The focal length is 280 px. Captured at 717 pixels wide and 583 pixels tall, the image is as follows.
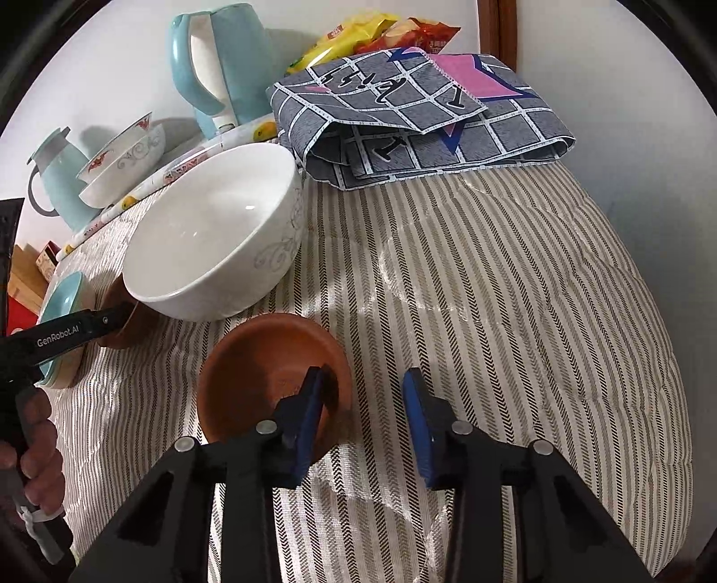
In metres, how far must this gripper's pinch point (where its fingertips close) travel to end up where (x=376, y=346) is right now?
0.018

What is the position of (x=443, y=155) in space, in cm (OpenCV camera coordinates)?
(6.4, -12.2, 19.5)

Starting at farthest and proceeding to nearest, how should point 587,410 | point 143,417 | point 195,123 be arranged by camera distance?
point 195,123 → point 143,417 → point 587,410

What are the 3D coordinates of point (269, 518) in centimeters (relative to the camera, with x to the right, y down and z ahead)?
(-2.1, 4.7, 4.5)

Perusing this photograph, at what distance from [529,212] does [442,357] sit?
129 mm

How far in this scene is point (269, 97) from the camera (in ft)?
0.692

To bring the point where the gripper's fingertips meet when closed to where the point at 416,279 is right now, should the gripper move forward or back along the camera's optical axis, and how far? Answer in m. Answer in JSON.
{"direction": "forward", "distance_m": 0.022}

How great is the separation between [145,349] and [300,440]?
0.170 m

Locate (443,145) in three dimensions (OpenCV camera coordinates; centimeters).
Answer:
(6.6, -13.3, 19.5)

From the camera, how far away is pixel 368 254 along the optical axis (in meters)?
0.165

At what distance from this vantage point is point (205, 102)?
0.694ft

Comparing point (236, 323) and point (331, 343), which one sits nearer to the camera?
point (331, 343)

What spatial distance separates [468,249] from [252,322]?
12.8cm

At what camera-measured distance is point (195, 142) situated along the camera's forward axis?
0.352 meters

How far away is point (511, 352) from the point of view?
12.4cm

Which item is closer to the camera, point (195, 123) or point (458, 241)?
point (458, 241)

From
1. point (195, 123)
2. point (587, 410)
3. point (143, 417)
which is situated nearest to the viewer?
point (587, 410)

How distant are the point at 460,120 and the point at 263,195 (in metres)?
0.179

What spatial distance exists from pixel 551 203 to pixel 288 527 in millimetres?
270

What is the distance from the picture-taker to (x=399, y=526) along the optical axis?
3.67 inches

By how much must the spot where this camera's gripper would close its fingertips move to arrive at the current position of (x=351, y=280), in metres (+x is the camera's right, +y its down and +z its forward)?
(-0.009, -0.050, 0.028)

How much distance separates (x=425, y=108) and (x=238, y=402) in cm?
25.9

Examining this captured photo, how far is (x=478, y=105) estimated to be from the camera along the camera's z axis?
0.182 meters

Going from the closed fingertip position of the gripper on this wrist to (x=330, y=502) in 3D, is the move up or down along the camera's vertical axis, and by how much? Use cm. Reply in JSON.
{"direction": "down", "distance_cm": 5.4}

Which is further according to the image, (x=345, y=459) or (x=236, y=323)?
(x=236, y=323)

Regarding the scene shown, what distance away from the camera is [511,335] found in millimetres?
128

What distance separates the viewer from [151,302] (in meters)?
0.098
